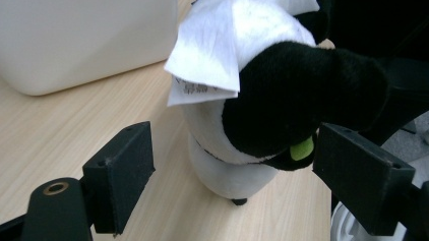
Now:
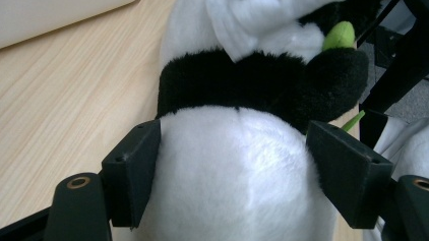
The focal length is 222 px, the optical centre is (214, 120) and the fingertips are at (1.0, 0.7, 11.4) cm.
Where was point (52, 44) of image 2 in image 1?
[102, 88]
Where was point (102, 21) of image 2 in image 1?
[140, 73]
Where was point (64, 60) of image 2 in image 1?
[111, 100]
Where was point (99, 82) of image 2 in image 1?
[136, 119]
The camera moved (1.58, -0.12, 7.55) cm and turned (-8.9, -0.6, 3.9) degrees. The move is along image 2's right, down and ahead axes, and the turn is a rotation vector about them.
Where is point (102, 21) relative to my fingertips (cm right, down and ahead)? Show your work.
In image 1: (140, 73)
Lens distortion: small
Corrected for the turn = (140, 73) rotated by (8.9, 0.6, -3.9) degrees = (135, 41)
Shift in x = 135 − 102 = 33 px
Pixels from centre = 135 − 214 = -79 px
Depth = (focal length × move right − pixels from centre × move ahead) / shift = (222 × 1.58 − (-79) × 7.55) / 33 = (350.76 − (-596.45)) / 33 = 947.21 / 33 = 28.7 cm
Right of the camera ≈ -14.7 cm
Down from the camera ≈ -12.9 cm
From the fingertips = (right, down, depth) − fingertips = (-14.7, -12.9, 28.7) − (1.0, 0.7, 11.4) = (-15.7, -13.6, 17.3) cm
Is that point where the fingertips would close? no
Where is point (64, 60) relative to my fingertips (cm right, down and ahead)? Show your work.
In image 1: (111, 100)
Lens distortion: small
Corrected for the turn = (111, 100) rotated by (8.9, 0.6, -3.9) degrees = (109, 72)
Shift in x = 109 − 64 = 45 px
Pixels from centre = 109 − 214 = -105 px
Depth = (focal length × move right − pixels from centre × move ahead) / shift = (222 × 1.58 − (-105) × 7.55) / 45 = (350.76 − (-792.75)) / 45 = 1143.51 / 45 = 25.4 cm
Right of the camera ≈ -17.4 cm
Down from the camera ≈ -6.9 cm
From the fingertips = (right, down, depth) − fingertips = (-17.4, -6.9, 25.4) − (1.0, 0.7, 11.4) = (-18.4, -7.6, 14.0) cm
Is that point where the fingertips would close? no
